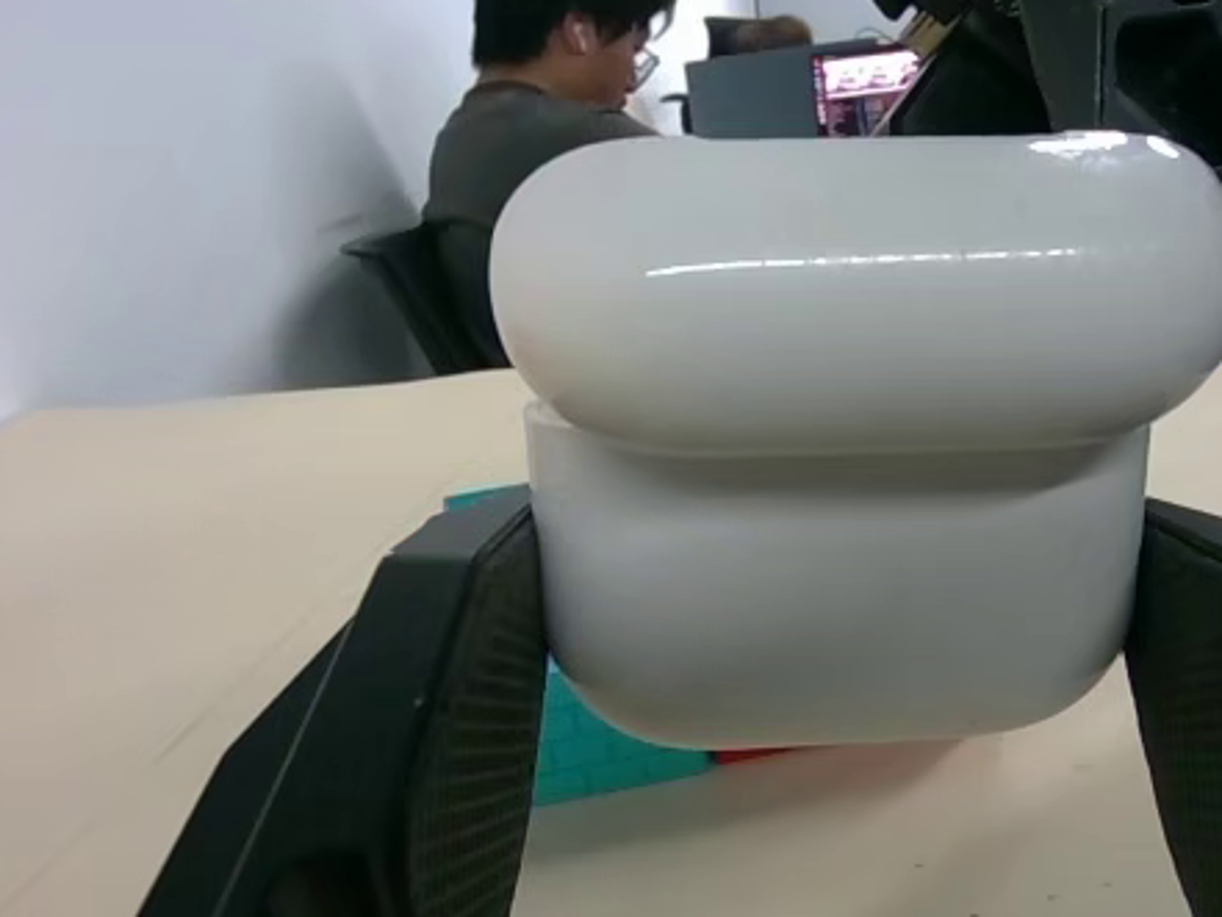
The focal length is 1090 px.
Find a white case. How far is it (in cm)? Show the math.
Position in the image: (843, 511)
Edges: (527, 446), (1147, 437)
Size in the image = √((1147 − 527)² + (446 − 437)²) = 620 px
True size ≈ 5.0 cm
Distance from the camera = focal length × true size / size in the image = 1090 × 5.0 / 620 = 8.8 cm
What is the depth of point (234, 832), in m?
0.06
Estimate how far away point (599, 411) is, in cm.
7.8
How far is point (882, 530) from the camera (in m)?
0.08
